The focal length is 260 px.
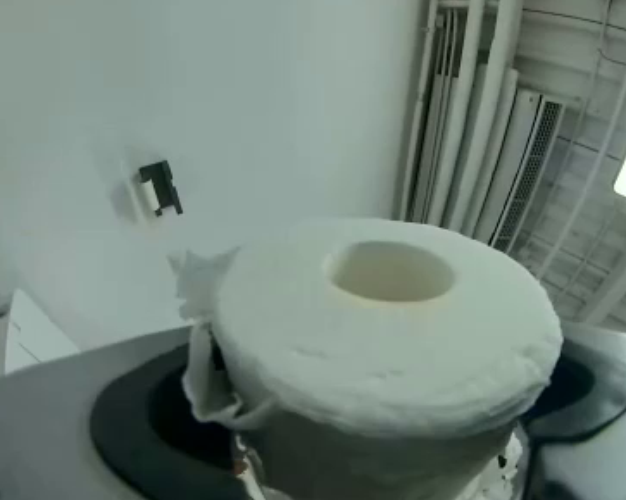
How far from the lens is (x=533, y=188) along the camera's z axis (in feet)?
4.05

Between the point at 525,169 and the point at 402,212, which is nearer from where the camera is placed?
the point at 525,169

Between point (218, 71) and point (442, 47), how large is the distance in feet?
4.44

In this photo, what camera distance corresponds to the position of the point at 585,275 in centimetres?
128.9

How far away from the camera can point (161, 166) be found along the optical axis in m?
0.89

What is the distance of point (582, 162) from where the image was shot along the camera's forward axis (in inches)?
39.32

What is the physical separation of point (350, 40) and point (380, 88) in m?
0.36

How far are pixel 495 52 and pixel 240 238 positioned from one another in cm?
167.9

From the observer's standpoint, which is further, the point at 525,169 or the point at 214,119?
the point at 525,169

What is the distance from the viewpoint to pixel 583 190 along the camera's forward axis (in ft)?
3.06

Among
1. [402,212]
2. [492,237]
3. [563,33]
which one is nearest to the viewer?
[563,33]

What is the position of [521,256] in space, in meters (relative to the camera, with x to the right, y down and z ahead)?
(1.638, 0.120, 1.669)

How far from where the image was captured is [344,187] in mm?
1551

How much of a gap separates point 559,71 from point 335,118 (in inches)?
56.18

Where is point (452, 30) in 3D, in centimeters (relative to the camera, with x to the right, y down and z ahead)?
(79.0, -132.5, 105.4)

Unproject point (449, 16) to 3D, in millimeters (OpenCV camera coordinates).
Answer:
(758, -1402, 1014)

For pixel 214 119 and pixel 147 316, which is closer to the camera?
pixel 214 119

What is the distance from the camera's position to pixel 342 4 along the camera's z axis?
0.85 m

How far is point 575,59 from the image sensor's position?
28.87 inches

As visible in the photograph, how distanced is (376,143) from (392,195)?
53.9 cm

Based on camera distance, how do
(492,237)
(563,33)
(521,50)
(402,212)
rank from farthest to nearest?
(402,212)
(492,237)
(521,50)
(563,33)

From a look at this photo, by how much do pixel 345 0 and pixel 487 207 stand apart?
158.5 centimetres

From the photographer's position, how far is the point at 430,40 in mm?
1116
